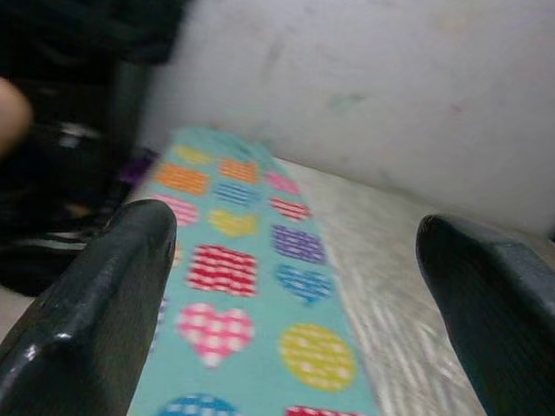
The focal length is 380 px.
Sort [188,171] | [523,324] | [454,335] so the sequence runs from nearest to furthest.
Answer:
[523,324], [454,335], [188,171]

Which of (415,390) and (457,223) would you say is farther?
(415,390)

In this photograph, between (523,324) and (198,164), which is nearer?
(523,324)

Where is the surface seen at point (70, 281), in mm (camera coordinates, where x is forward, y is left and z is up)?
(62, 34, -12)

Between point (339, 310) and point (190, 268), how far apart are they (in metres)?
0.297

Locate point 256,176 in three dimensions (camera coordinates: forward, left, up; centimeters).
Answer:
(116.5, 6.4, 9.7)

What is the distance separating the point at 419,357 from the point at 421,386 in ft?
0.227

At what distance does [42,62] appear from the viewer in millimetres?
920

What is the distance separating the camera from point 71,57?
926 millimetres

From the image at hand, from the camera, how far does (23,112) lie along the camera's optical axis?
0.749 metres

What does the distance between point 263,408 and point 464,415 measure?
344 millimetres

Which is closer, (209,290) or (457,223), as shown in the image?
(457,223)

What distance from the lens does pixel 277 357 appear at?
59.7 centimetres

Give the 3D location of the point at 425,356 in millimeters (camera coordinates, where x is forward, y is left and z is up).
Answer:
(717, -275, -275)

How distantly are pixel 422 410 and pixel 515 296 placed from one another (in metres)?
0.643

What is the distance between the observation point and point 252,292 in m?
0.711

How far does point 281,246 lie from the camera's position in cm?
88.4

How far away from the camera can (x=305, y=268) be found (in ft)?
2.743

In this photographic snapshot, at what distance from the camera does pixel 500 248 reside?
75 mm

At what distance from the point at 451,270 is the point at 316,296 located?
69.8 centimetres

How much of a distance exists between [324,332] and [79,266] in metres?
0.658

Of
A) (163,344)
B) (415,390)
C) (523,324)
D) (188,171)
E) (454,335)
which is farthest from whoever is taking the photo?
(188,171)

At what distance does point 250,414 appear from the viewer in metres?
0.498
